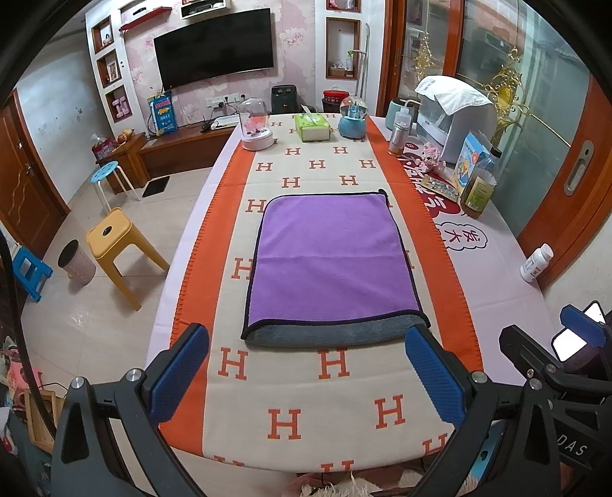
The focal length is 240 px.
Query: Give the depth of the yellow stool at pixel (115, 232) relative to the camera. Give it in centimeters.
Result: 93.3 cm
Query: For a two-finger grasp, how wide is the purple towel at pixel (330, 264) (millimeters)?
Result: 291 mm
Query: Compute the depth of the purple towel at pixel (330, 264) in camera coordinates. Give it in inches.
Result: 16.5 in
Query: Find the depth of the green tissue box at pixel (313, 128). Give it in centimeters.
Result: 68.1 cm
